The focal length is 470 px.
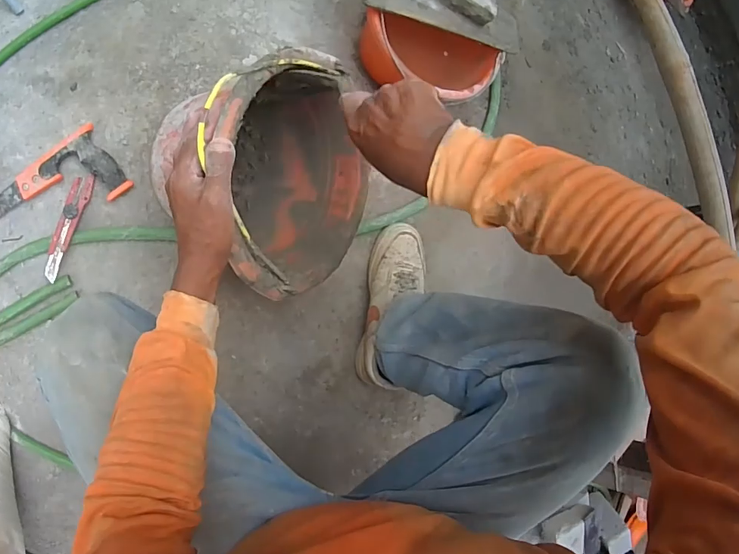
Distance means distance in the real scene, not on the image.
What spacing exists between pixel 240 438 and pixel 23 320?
1.324 ft

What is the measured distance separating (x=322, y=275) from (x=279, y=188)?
0.170 m

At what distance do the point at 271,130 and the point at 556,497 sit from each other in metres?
0.611

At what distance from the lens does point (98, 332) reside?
392 millimetres

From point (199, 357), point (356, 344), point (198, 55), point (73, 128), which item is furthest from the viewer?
point (356, 344)

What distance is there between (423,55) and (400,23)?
6.0 centimetres

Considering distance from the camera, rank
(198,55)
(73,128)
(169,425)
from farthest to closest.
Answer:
(198,55) > (73,128) > (169,425)

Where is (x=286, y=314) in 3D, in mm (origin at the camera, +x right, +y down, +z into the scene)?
(-133, 61, 743)

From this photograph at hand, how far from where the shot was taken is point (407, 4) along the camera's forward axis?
59.9 cm

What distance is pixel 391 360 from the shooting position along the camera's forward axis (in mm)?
689

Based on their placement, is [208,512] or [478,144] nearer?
[478,144]

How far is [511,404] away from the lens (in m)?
0.417

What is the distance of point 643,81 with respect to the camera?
1.153 m

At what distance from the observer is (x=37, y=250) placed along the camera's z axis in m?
0.549

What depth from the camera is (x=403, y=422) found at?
2.853ft

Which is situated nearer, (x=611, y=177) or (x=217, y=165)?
(x=611, y=177)

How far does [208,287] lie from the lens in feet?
1.337

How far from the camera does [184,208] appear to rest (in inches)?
15.60

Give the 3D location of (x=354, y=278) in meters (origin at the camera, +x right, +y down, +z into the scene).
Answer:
(-0.025, 0.003, 0.787)

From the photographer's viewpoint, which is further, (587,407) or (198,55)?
(198,55)

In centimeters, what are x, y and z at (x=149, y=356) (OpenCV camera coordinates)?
(-18.8, 7.2, 36.7)

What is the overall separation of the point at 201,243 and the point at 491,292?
0.634 m

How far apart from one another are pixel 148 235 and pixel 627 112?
122.3 centimetres
